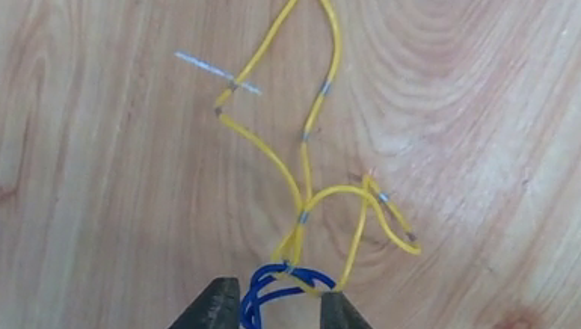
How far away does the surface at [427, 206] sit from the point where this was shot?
16.8 centimetres
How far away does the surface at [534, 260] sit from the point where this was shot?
17.0 centimetres
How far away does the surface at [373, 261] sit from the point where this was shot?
17.2 centimetres
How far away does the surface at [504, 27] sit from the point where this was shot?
15.8 centimetres
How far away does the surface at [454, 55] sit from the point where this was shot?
16.0 centimetres
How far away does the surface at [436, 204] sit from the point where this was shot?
16.8 centimetres
